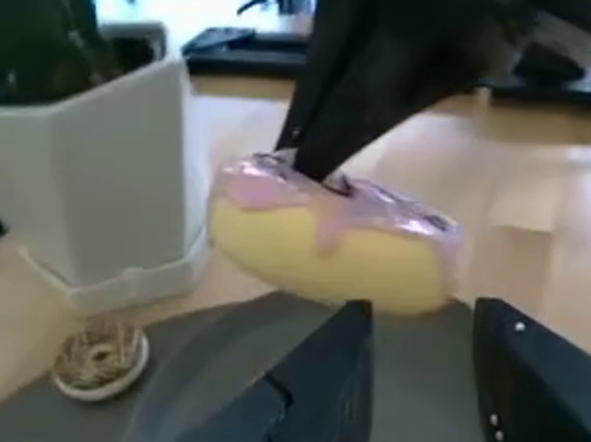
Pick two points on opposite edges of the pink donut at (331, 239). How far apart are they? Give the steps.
Real span ≈ 7.5 cm
Edge pixels: (213, 194), (456, 282)
Span in the image = √((456 - 213)² + (282 - 194)²) = 258 px
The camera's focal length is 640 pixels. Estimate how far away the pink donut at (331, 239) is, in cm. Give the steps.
Depth = focal length × real span / span in the image = 640 × 7.5 / 258 = 18.6 cm
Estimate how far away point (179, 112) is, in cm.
34.5
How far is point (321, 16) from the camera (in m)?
0.196
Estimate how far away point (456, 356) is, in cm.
33.4
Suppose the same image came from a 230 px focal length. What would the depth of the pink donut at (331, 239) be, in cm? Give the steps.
Depth = focal length × real span / span in the image = 230 × 7.5 / 258 = 6.7 cm
